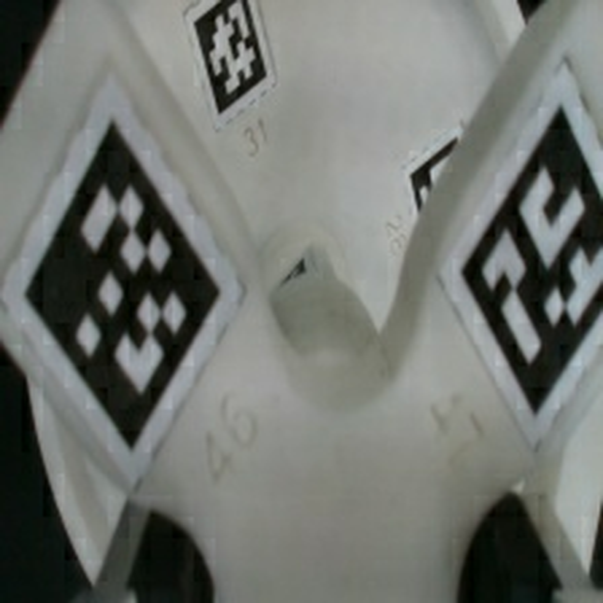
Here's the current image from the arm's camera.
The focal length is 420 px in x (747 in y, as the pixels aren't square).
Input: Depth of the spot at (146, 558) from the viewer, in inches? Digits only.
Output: 2.4
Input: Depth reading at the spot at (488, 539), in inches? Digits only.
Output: 2.5
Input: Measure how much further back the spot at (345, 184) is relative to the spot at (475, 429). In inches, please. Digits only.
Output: 4.3
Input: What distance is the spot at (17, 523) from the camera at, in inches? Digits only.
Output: 7.0
